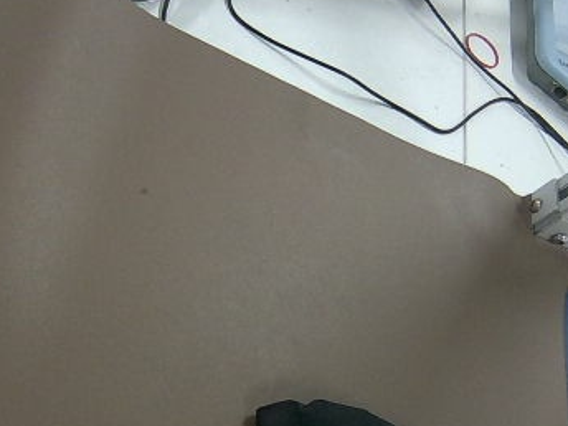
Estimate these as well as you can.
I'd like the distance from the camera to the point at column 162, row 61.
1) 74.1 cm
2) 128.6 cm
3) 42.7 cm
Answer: 3
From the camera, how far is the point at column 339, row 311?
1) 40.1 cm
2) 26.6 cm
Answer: 1
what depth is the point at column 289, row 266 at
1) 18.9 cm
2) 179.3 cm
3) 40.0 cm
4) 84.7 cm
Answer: 3
